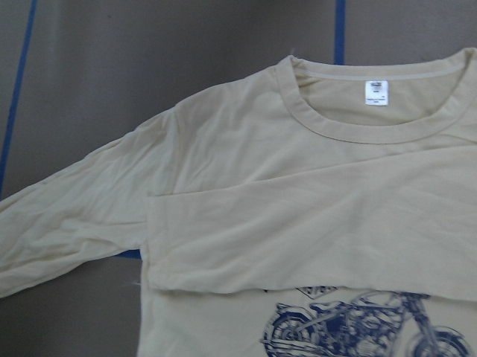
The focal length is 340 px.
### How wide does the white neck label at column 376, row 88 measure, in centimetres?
2.1 cm

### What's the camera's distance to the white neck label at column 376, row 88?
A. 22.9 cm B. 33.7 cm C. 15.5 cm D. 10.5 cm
B. 33.7 cm

